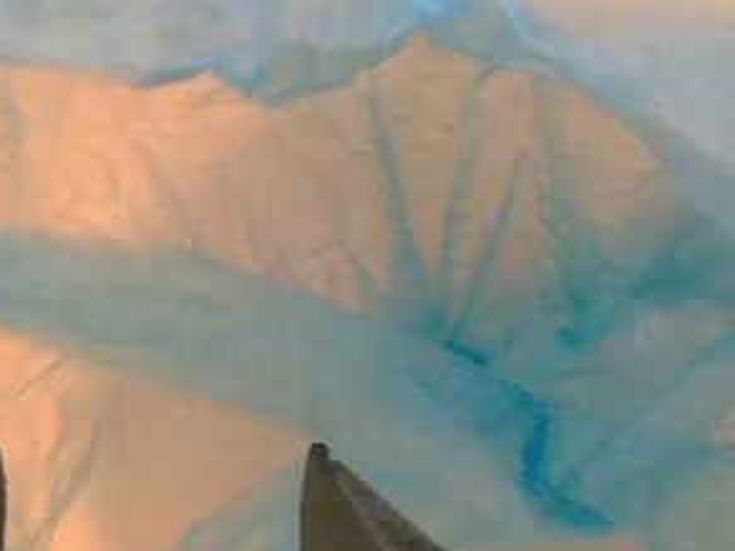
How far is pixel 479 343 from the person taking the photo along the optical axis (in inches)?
8.45

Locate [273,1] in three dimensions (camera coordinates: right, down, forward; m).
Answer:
(-0.020, -0.054, 0.221)

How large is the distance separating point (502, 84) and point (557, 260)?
0.117ft

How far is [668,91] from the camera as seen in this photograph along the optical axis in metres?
0.23

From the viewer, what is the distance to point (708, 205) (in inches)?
8.84

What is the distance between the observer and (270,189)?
0.730 feet

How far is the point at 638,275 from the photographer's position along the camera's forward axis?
0.718ft

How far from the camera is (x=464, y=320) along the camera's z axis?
0.21m

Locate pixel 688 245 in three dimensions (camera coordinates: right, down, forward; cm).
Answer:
(6.0, -0.5, 22.5)

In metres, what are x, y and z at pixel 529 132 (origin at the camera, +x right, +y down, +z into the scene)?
(0.030, -0.027, 0.220)

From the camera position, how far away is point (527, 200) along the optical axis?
0.22m

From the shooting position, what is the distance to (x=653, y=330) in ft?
0.72

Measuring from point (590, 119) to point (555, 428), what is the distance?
60 mm

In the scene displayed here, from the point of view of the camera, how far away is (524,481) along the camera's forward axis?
0.705 feet
